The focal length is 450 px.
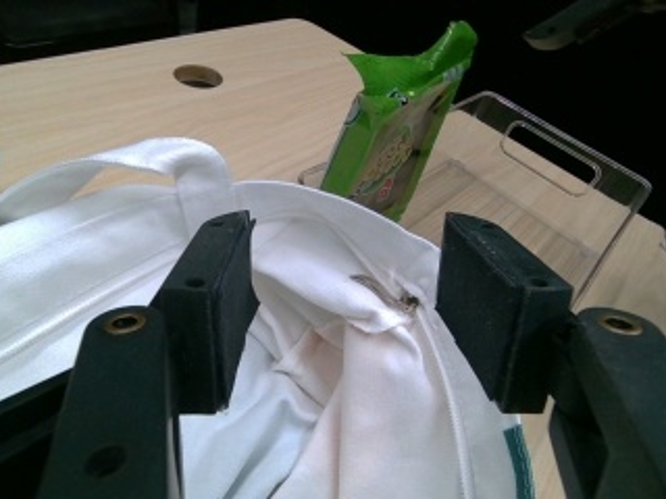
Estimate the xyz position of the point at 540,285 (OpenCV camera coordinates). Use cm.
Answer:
(3.7, 0.7, 8.2)

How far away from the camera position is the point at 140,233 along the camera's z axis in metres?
0.191

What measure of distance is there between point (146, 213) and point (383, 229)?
0.103 m

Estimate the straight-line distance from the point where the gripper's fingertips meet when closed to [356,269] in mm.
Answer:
110

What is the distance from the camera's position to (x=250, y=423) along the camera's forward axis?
21.0 cm

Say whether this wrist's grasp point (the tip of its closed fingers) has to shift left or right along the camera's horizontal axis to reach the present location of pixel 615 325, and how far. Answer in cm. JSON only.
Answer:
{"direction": "right", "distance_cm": 4.1}

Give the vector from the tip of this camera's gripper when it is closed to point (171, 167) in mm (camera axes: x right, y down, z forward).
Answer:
(-69, -34, 63)

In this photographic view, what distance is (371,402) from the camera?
0.204 meters

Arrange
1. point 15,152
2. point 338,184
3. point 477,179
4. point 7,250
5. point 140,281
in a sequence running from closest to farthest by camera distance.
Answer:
point 7,250, point 140,281, point 338,184, point 15,152, point 477,179

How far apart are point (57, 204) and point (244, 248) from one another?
140 millimetres

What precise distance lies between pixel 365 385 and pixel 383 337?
2.3 cm

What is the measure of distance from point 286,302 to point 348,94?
0.342 meters

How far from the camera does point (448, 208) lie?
0.405m

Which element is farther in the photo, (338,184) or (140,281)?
(338,184)

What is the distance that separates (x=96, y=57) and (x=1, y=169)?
18.4cm

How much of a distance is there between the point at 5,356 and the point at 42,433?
0.421 feet

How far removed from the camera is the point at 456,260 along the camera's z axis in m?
0.105

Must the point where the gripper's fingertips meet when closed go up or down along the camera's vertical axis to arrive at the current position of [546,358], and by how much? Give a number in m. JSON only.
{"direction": "down", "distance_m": 0.018}

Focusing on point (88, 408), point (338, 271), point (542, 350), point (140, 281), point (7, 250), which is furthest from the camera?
point (338, 271)

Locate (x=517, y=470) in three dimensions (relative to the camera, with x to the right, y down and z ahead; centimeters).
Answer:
(6.3, 7.5, 15.5)

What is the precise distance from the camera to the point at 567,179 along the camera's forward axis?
46.3 cm

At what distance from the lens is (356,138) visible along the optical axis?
0.223 metres

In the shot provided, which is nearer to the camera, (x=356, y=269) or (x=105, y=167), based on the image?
(x=105, y=167)

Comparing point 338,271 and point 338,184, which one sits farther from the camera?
point 338,184

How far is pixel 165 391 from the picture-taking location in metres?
0.060

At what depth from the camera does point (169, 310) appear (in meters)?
0.078

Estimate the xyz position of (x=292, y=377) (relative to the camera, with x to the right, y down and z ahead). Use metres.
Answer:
(-0.022, 0.068, 0.238)
